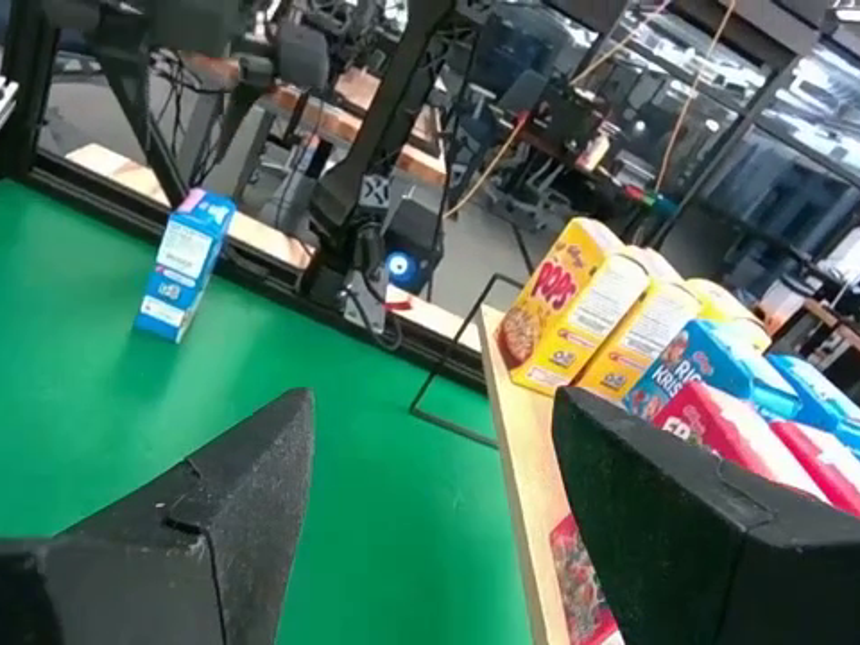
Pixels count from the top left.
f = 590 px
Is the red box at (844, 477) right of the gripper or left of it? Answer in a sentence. The answer is right.
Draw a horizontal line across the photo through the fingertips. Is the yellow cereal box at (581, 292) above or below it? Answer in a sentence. The yellow cereal box at (581, 292) appears above the fingertips in the photo.
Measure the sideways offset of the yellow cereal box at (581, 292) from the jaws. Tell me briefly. 12.7 centimetres right, more or less.
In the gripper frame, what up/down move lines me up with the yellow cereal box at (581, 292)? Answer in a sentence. It's 7.5 centimetres down.
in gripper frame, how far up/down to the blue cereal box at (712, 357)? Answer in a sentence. Shift 8.9 centimetres down.
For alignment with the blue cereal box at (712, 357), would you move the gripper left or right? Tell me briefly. From what I can see, right.
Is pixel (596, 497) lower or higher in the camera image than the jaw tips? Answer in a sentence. In the camera image, pixel (596, 497) appears lower than the jaw tips.
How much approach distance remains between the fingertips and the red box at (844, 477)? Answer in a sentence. It's 11.5 centimetres.
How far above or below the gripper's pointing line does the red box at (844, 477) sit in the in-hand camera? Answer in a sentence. Nudge it 9.7 centimetres down.
